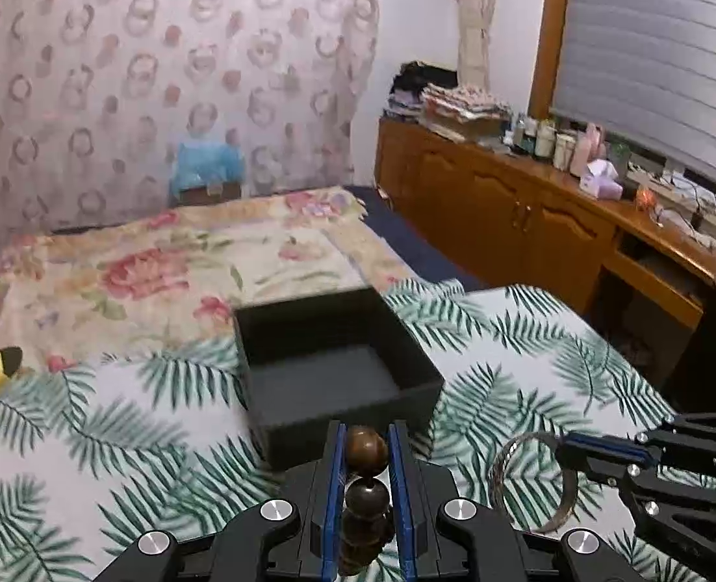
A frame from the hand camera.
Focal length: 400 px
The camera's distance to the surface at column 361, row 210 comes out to 56.9 in.
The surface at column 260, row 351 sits 13.3 in from the camera.
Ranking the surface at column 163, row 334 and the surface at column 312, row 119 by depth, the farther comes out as the surface at column 312, row 119.
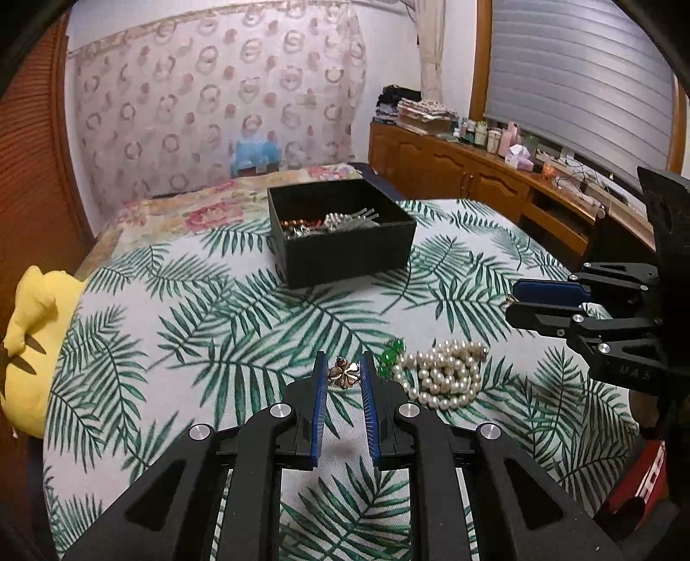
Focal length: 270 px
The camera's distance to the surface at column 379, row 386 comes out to 3.8 in.
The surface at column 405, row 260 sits 10.7 in from the camera.
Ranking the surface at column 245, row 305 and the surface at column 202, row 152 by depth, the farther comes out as the surface at column 202, row 152.
